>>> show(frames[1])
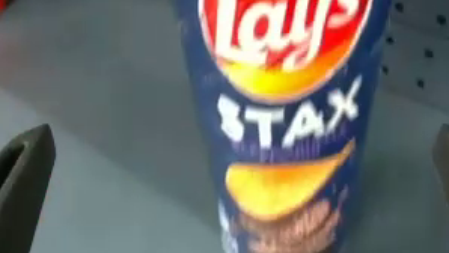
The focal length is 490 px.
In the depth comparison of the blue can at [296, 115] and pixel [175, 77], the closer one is the blue can at [296, 115].
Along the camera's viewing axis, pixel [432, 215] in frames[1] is 27.0 cm out.
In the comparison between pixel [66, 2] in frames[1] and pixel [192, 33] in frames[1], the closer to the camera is pixel [192, 33] in frames[1].
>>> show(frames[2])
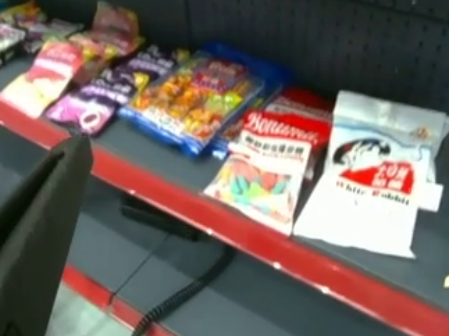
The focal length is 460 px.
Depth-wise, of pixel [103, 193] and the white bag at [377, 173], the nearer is the white bag at [377, 173].
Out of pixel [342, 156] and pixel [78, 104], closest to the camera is pixel [342, 156].
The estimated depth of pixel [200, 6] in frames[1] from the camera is 13.3 cm.
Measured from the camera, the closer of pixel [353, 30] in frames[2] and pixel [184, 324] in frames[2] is pixel [353, 30] in frames[2].
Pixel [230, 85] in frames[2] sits 72.3 cm from the camera.
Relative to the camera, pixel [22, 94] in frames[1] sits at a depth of 36.9 cm.
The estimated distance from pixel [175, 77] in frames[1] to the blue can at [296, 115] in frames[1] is 22.1 cm.
